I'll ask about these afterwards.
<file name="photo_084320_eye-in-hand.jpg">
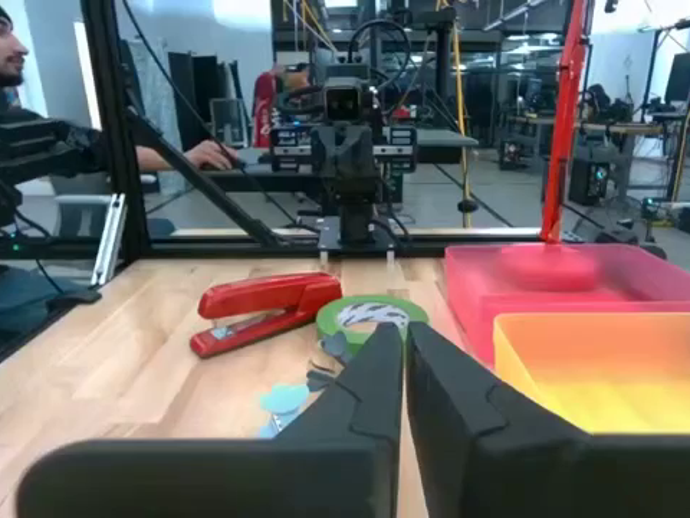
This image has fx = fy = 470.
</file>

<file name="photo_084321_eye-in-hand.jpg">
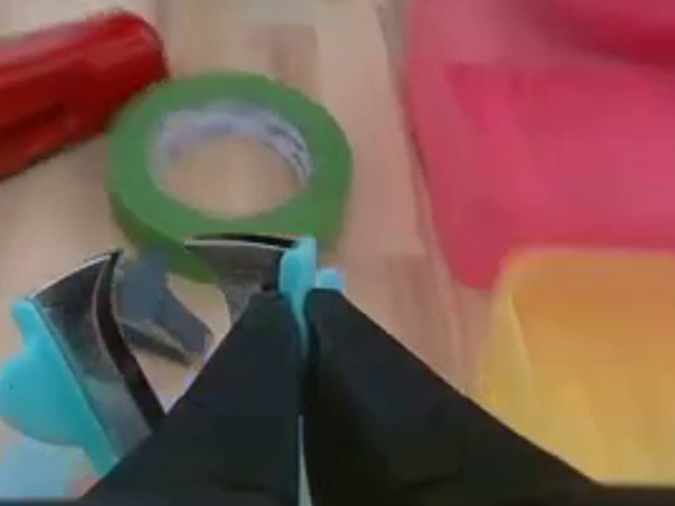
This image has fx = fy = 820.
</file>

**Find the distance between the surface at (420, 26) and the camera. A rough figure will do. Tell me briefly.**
Close to 44 cm.

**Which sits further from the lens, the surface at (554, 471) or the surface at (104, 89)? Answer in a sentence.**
The farther one is the surface at (104, 89).

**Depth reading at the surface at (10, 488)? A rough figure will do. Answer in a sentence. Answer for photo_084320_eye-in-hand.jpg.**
Its depth is about 32 cm.

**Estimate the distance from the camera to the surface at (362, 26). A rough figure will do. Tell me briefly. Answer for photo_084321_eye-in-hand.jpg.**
Approximately 51 cm.

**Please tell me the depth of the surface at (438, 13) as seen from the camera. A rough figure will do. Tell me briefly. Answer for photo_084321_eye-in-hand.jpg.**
Roughly 48 cm from the viewpoint.

